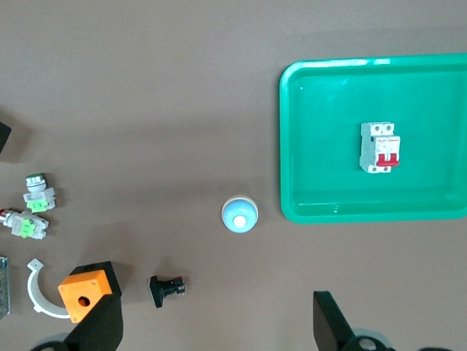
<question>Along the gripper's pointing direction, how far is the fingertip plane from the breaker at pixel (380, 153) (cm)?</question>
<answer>32.5 cm</answer>
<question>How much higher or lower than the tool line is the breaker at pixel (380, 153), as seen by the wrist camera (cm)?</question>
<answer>6.1 cm up</answer>
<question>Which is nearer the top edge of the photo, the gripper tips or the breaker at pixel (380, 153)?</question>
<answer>the breaker at pixel (380, 153)</answer>
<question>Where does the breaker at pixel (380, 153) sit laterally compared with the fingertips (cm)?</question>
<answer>22.4 cm to the right</answer>
